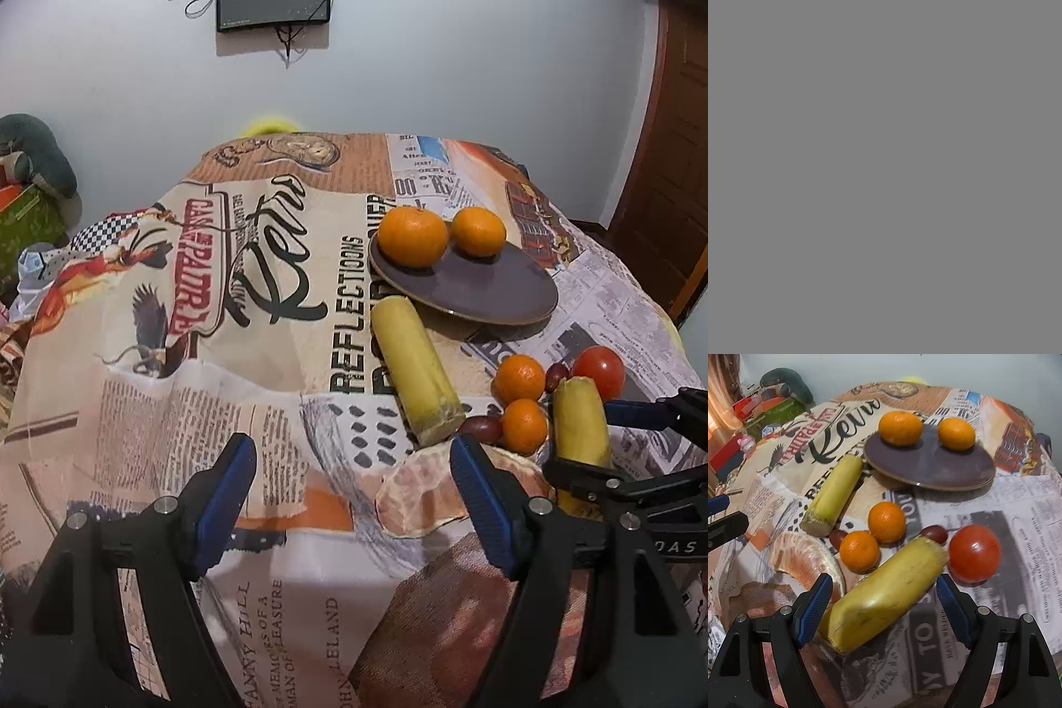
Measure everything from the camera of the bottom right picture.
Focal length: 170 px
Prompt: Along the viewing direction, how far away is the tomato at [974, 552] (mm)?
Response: 113 mm

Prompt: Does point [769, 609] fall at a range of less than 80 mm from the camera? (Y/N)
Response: N

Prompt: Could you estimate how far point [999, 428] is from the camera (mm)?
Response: 263 mm

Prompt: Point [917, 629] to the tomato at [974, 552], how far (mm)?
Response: 74 mm

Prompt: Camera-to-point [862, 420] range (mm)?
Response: 315 mm

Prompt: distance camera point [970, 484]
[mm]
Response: 172 mm

